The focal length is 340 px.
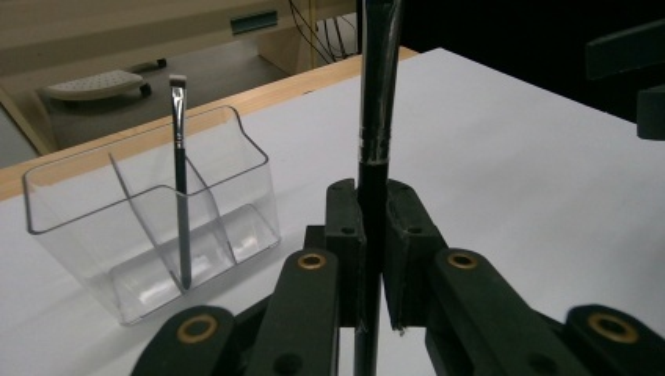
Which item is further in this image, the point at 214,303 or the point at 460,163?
the point at 460,163

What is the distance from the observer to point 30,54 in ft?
3.47

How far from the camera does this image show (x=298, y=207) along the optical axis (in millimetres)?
310

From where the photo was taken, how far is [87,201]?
21.3 cm

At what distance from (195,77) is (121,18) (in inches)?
27.96

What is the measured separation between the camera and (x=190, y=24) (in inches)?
50.44

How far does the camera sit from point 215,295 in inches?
9.72

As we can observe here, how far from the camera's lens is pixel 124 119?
1545 millimetres

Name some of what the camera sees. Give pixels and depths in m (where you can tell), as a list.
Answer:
- slim brush (181, 180): 0.230 m
- clear organizer (148, 227)

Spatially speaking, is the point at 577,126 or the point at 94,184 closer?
the point at 94,184

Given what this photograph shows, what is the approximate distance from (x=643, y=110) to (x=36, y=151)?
61.74 inches

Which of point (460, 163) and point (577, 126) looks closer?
point (460, 163)

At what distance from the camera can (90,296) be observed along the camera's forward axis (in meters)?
0.24

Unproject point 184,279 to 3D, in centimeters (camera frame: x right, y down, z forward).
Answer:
(-10.3, 6.5, 23.6)

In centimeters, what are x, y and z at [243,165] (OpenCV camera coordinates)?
(-7.0, -1.7, 27.0)

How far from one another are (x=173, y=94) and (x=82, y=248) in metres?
0.11

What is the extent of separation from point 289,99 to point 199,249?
12.58 inches

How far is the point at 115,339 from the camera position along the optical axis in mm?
223
